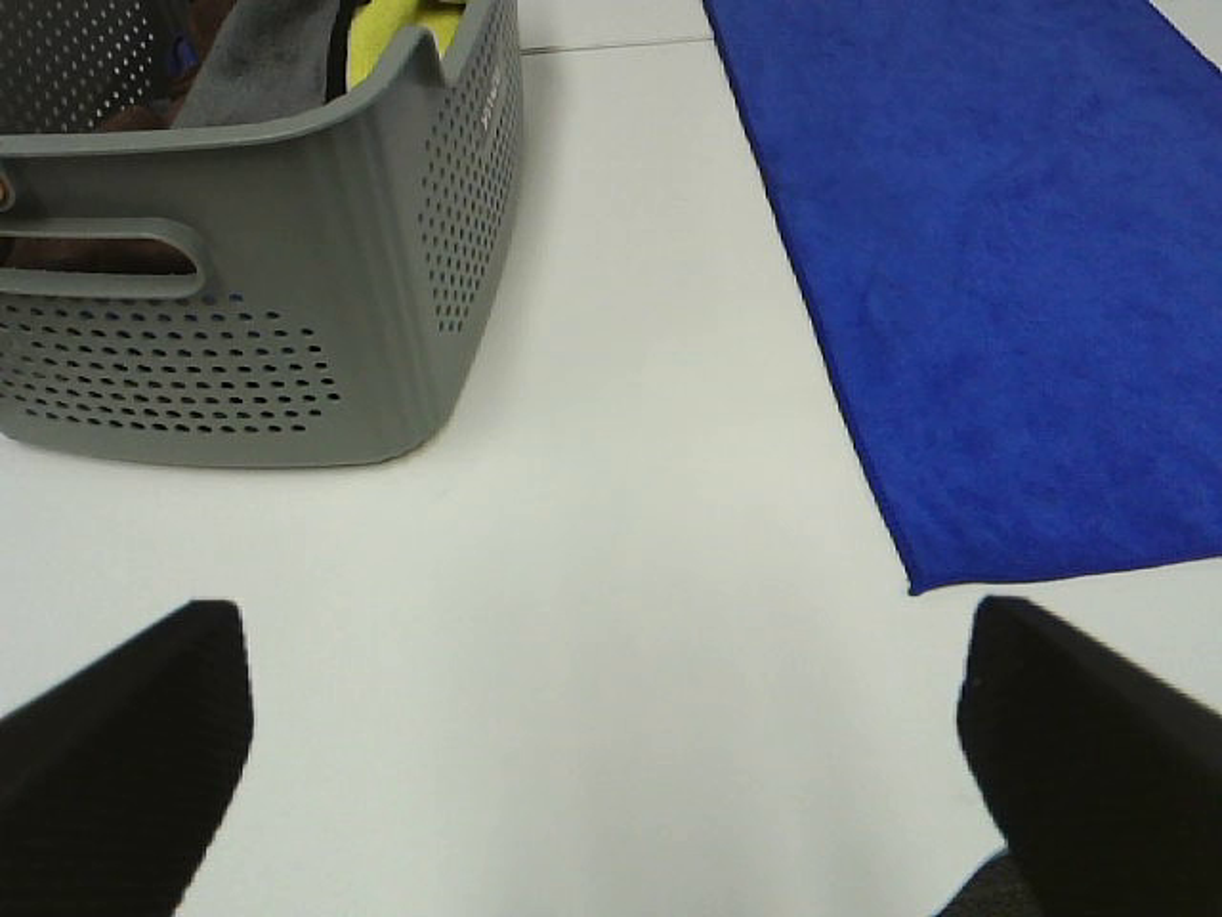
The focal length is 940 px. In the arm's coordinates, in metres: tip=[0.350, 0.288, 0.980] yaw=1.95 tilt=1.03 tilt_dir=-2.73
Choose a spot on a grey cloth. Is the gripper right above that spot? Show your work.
Grey cloth: pixel (264, 67)
Going straight down, the gripper lands: below the picture
Offset right in the picture ~ -0.168 m
Offset up in the picture ~ 0.362 m
Picture right, in the arm's axes = (cos(yaw), sin(yaw)) = (cos(1.95), sin(1.95)) = (-0.370, 0.929)
Picture up, in the arm's axes = (-sin(yaw), cos(yaw)) = (-0.929, -0.370)
Move = offset right * picture right + offset up * picture up = -0.168 * (-0.370, 0.929) + 0.362 * (-0.929, -0.370) = (-0.274, -0.290) m
Target = tip + move = (0.350, 0.288) + (-0.274, -0.290) = (0.076, -0.002) m
Length of the move = sqrt((-0.274)**2 + (-0.290)**2) = 0.399 m
Lined up (within 0.02 m)? 0.399 >= 0.02, so no
